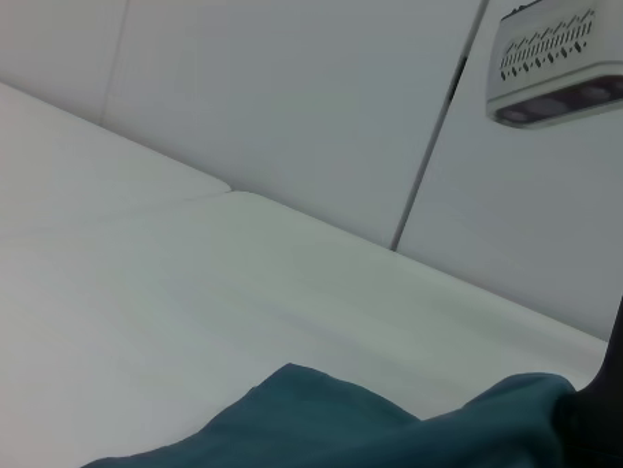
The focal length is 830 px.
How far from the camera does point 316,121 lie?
34.04 inches

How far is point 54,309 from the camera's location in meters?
0.492

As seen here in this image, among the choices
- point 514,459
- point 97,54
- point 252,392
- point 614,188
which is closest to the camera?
point 514,459

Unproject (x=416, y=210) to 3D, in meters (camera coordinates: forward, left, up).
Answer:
(0.837, -0.104, 0.024)

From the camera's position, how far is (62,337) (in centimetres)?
46.4

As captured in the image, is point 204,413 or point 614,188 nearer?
point 204,413

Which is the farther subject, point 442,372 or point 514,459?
point 442,372

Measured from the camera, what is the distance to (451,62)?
80.1 cm

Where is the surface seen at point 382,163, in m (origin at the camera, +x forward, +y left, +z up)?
(0.844, -0.071, 0.071)

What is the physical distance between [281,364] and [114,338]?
105 mm

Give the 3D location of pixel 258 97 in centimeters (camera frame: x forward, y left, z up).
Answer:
(88.7, 5.7, 14.5)

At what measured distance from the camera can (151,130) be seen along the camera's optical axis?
3.108 feet

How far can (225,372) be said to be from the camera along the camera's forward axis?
1.591 ft

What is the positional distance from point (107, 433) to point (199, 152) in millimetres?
568

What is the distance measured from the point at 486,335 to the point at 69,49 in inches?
23.35

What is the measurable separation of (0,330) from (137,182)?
36.6cm

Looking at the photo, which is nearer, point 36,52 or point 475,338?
point 475,338

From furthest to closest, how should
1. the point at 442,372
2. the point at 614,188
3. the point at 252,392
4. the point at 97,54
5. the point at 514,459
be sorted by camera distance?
1. the point at 97,54
2. the point at 614,188
3. the point at 442,372
4. the point at 252,392
5. the point at 514,459

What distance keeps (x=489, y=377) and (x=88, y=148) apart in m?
0.482

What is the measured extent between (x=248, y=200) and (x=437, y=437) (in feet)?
1.755

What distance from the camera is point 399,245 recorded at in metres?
0.849

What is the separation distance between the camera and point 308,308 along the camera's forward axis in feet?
2.052

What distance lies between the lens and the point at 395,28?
81.7 cm
